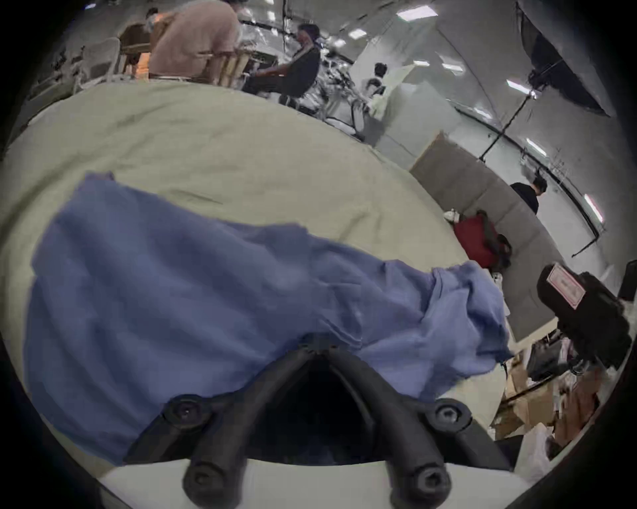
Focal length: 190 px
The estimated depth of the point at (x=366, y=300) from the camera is 13.9 centimetres.
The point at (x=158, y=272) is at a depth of 8.5 centimetres.
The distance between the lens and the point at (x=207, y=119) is 23.2 centimetres.
